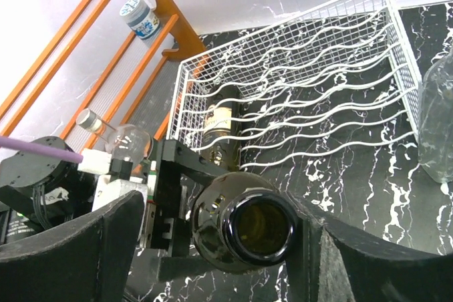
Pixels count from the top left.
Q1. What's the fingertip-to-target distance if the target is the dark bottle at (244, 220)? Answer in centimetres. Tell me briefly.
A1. From the end effector fingertips to the dark bottle at (244, 220) it is 3.5 cm.

